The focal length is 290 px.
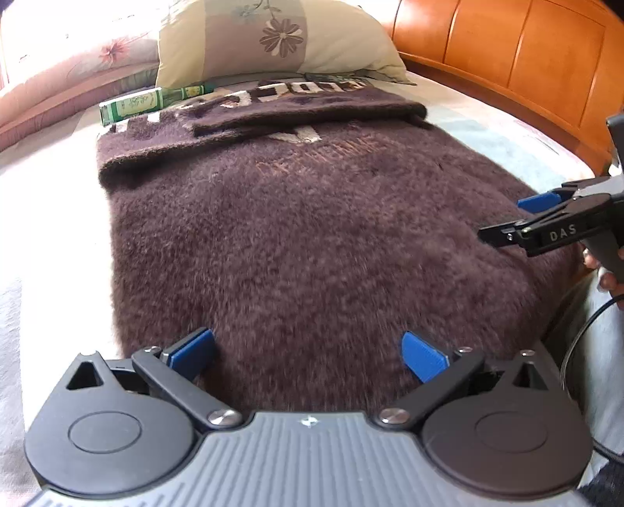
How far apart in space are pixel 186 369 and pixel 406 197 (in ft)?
0.72

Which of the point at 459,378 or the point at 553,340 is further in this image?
the point at 553,340

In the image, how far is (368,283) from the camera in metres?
0.18

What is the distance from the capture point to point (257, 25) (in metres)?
0.48

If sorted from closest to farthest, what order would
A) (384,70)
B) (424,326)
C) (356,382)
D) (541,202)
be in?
(356,382), (424,326), (541,202), (384,70)

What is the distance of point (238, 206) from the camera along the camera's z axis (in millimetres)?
225

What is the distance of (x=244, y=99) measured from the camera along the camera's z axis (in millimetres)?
375

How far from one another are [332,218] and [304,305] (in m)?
0.08

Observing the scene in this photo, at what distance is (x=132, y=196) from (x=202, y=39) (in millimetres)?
475

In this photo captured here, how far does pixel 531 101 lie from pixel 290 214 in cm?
86.8

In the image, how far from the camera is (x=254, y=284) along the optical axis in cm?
17.4

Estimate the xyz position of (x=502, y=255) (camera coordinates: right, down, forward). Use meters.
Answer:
(0.160, -0.005, 0.204)

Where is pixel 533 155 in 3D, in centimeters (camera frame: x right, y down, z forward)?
(43.6, -20.8, 41.2)

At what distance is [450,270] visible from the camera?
189 mm

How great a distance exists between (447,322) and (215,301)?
14.0 cm

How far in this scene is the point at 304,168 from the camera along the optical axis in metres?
0.27

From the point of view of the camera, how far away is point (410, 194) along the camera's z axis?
251mm

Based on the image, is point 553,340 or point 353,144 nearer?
point 553,340

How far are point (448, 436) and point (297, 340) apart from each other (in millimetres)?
110

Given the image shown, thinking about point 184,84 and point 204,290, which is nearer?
point 204,290

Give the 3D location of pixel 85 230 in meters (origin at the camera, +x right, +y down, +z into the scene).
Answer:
(-0.209, -0.029, 0.211)

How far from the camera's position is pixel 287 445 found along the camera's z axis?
0.05 m

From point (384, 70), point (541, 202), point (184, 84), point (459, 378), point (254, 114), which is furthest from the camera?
point (384, 70)
